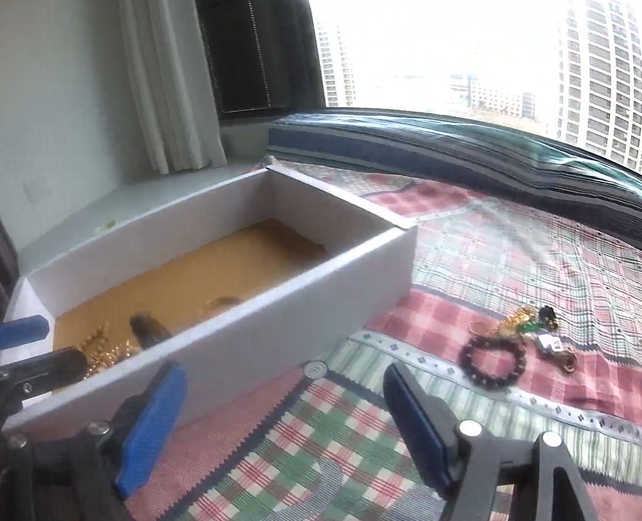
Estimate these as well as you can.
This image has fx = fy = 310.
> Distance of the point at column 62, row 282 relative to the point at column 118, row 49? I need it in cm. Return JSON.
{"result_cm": 93.6}
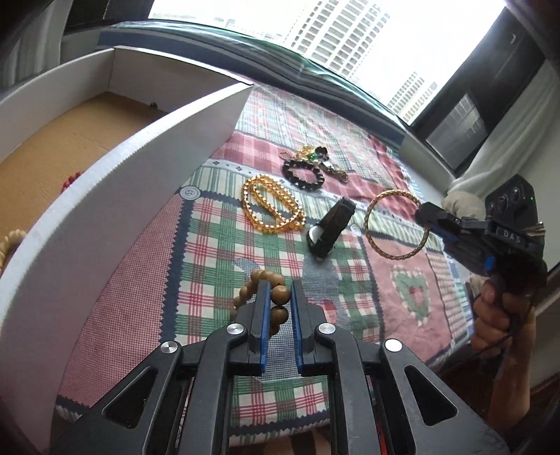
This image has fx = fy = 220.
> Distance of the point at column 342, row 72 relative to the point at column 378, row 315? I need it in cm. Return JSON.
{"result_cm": 83.1}
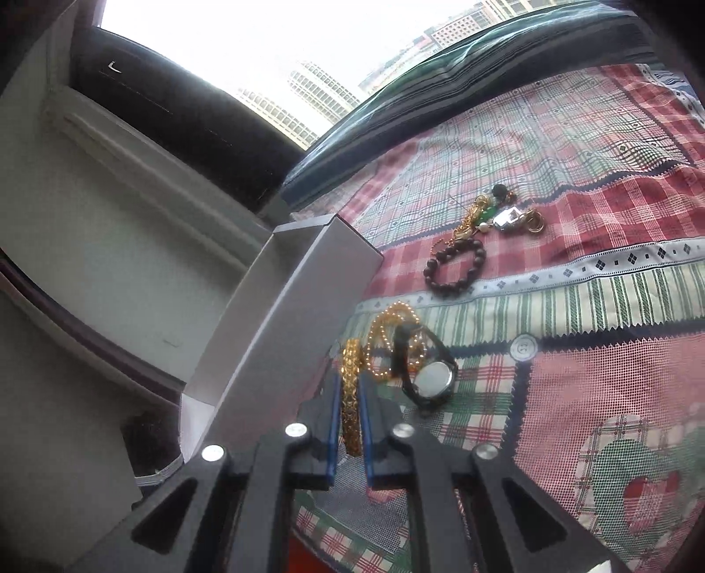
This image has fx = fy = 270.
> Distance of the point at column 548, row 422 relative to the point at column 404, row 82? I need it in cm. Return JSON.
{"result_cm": 62.5}
